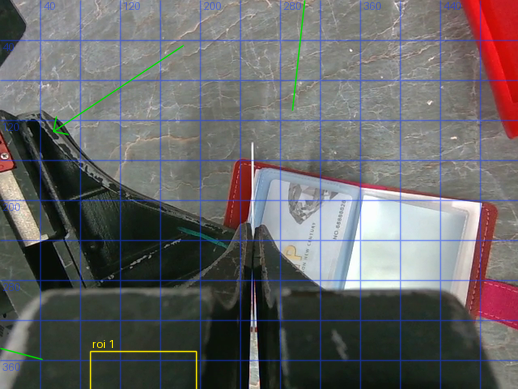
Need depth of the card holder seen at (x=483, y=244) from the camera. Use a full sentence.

The card holder seen at (x=483, y=244) sits 18 cm from the camera.

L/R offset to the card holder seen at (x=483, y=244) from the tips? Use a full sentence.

The left-right offset of the card holder seen at (x=483, y=244) with respect to the end effector is 13 cm to the right.

